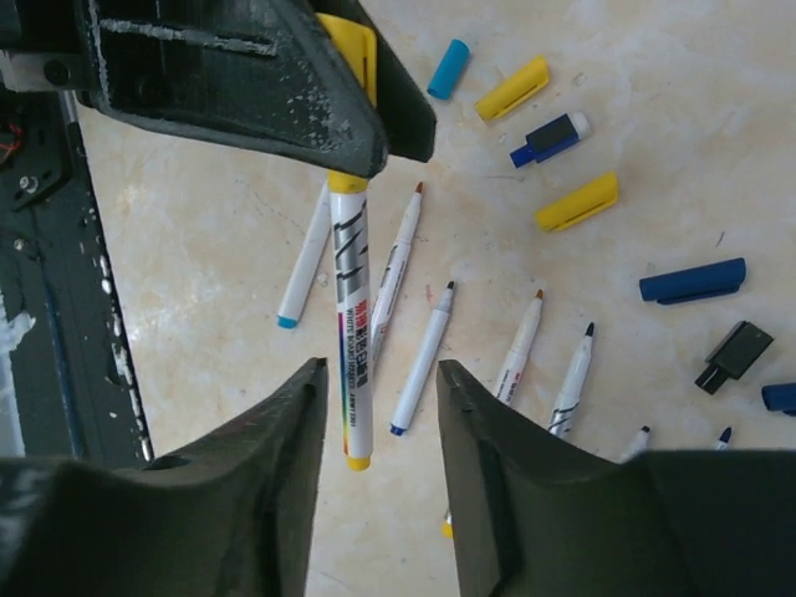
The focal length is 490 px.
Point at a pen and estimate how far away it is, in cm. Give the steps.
Location: (402, 419)
Endpoints: (396, 435), (453, 282)
Size in the image = √((453 − 396)² + (435 − 282)²) = 163 px
True size ≈ 8.7 cm
Depth = focal length × true size / size in the image = 490 × 8.7 / 163 = 26.2 cm
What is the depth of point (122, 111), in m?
0.128
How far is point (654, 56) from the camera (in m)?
0.237
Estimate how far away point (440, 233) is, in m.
0.270
